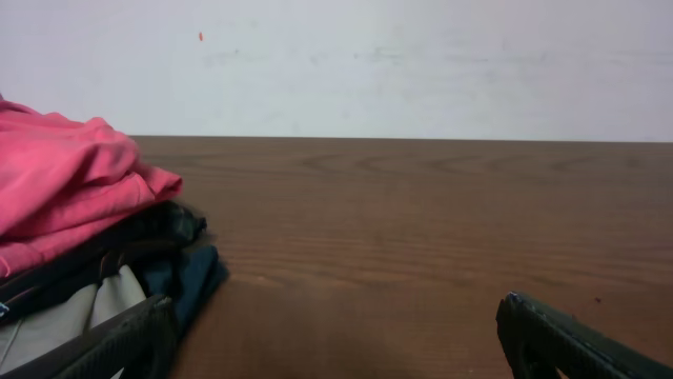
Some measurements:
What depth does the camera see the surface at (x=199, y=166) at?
51.1 cm
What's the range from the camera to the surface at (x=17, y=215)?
20.2 cm
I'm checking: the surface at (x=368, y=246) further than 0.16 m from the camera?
Yes
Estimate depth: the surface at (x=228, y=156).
54.2 cm
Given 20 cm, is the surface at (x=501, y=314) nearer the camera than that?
Yes
